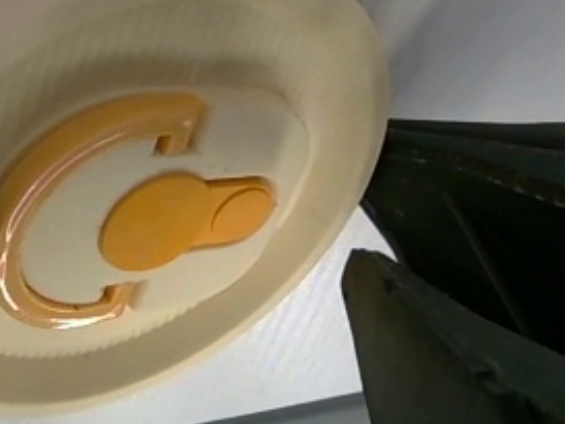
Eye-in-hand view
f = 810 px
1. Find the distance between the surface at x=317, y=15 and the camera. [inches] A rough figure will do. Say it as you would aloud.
six inches
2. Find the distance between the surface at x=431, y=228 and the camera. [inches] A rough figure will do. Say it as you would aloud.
seven inches
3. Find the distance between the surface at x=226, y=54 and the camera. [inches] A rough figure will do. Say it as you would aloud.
six inches
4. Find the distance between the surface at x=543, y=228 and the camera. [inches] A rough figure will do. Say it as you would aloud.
six inches
